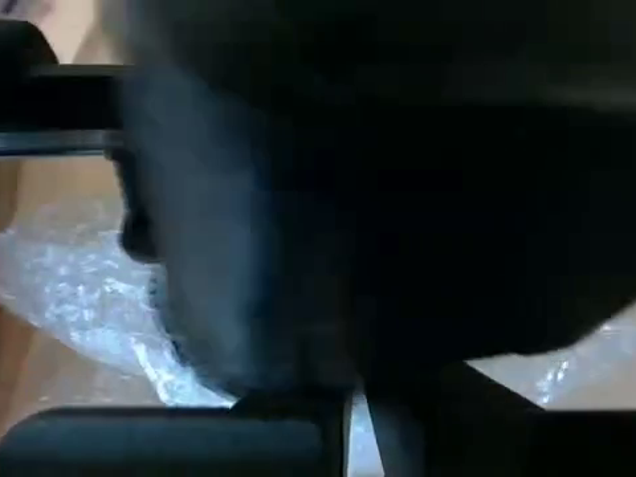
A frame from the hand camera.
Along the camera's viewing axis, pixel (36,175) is 276 mm out.
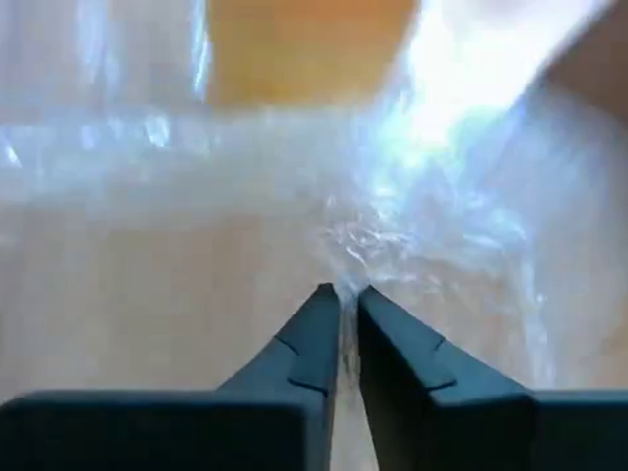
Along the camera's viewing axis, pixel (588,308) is 226 mm out.
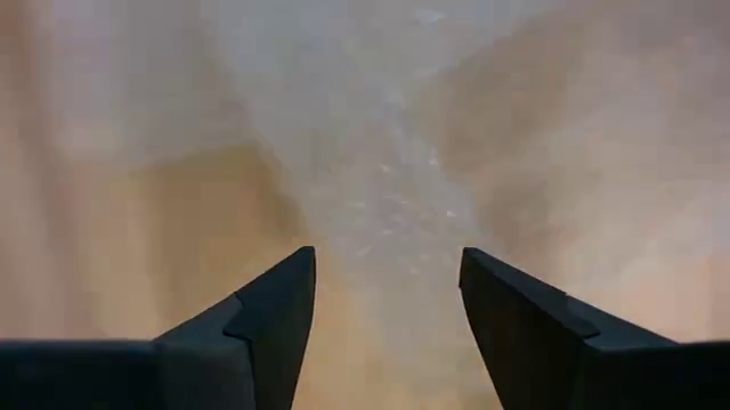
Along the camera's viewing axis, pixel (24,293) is 148 mm out.
